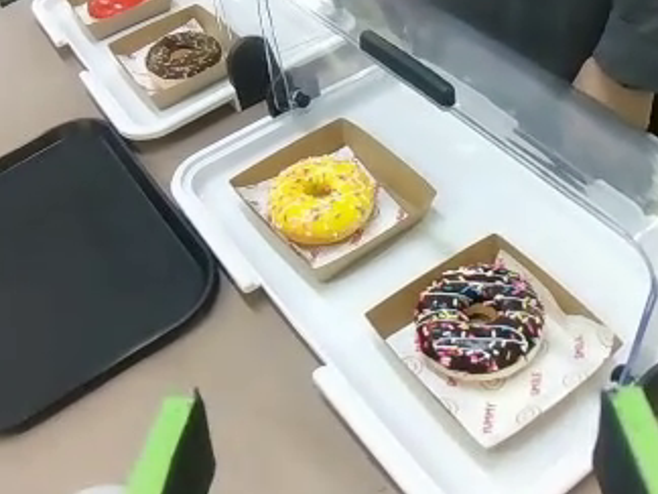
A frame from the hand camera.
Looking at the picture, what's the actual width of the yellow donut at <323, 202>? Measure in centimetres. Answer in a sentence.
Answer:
From the image, the width of the yellow donut at <323, 202> is estimated at 9.8 centimetres.
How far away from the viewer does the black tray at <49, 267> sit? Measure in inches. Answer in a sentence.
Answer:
The camera sees the black tray at <49, 267> at a depth of 25.1 inches.
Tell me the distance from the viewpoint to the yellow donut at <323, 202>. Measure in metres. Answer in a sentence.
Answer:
From where the picture was taken, the yellow donut at <323, 202> is about 0.609 metres away.
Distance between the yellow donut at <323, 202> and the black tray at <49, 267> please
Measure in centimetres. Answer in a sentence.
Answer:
The yellow donut at <323, 202> and the black tray at <49, 267> sit about 27.1 centimetres from each other.
